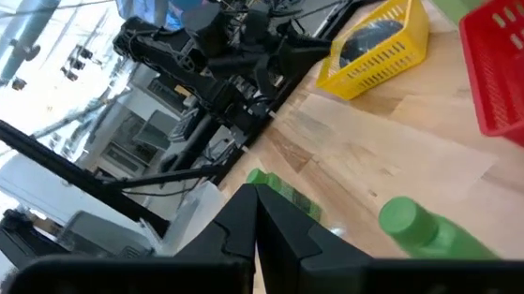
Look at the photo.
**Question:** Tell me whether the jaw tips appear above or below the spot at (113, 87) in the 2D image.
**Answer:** below

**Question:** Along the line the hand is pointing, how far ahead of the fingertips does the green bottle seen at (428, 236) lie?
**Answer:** 0.030 m

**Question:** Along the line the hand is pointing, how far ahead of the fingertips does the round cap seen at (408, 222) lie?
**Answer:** 0.032 m

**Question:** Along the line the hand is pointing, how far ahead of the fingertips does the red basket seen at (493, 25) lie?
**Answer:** 0.189 m

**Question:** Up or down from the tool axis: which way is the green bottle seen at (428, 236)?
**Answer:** down

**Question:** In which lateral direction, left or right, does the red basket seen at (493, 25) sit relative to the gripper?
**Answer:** right

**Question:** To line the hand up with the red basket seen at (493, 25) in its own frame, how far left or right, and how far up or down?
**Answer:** right: 0.224 m / up: 0.060 m

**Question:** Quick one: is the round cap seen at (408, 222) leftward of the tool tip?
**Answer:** no

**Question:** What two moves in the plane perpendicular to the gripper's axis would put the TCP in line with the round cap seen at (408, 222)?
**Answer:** right: 0.080 m / down: 0.034 m

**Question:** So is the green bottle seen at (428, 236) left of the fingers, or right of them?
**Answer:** right

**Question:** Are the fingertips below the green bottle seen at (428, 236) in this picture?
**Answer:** no

